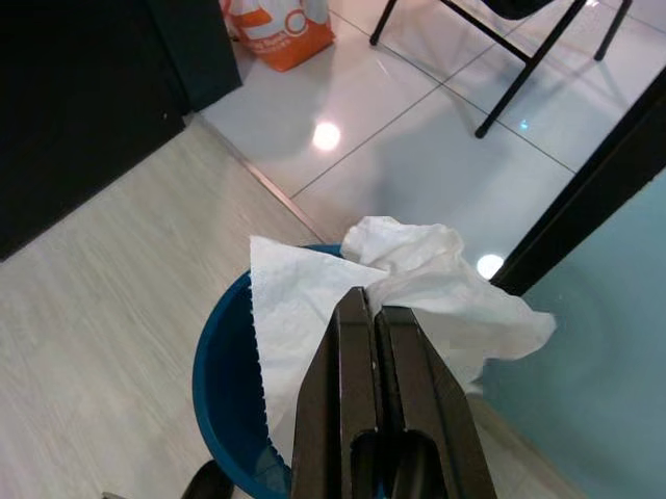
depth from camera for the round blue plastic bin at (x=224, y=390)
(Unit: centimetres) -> Looks like 50.0 centimetres.
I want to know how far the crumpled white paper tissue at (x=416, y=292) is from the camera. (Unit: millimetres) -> I'd say 104 millimetres.
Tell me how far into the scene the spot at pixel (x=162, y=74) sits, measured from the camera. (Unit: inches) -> 33.9 inches or so.
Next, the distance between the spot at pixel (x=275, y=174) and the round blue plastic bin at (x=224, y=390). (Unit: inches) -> They're about 20.9 inches apart.
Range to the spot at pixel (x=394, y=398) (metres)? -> Estimated at 0.070 metres.
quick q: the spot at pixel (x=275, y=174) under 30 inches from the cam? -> no
